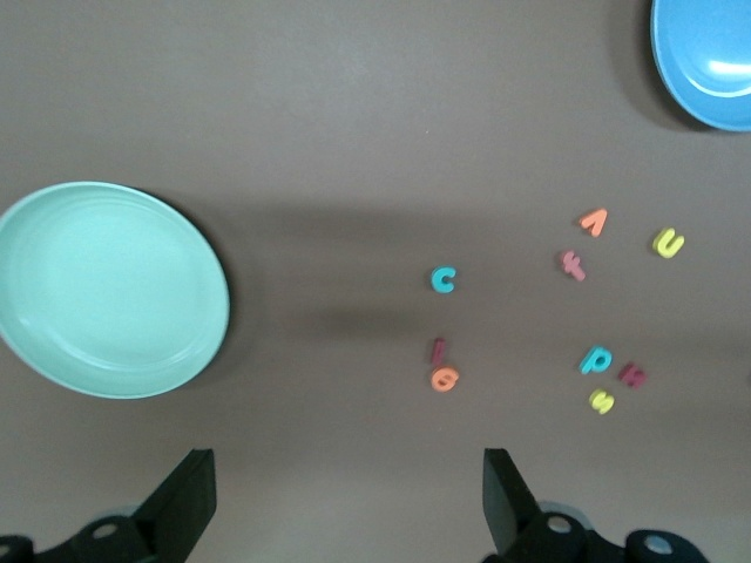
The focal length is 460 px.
How far do you have to raise or lower the gripper, in its own frame, to point straight at the smooth green plate seen at <115, 296>?
a. 3.2 centimetres up
b. 3.2 centimetres down
a
How much does the wrist need to advance for the fingertips to be even with the smooth green plate seen at <115, 296>?
a. 24.8 centimetres
b. 15.6 centimetres
c. 39.4 centimetres
a
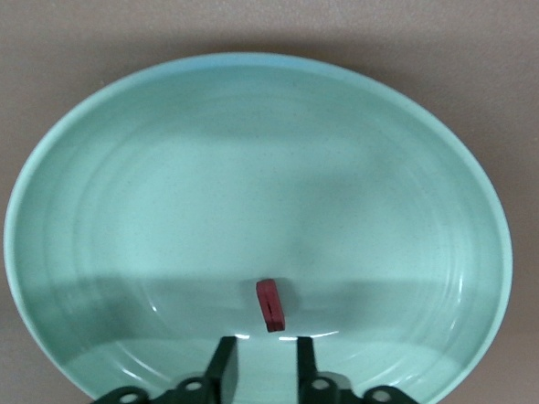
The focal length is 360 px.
How far do you have to raise or lower the gripper, in its own frame, to point straight at the smooth green plate seen at <213, 174>?
a. 8.3 centimetres down
b. 8.3 centimetres up
b
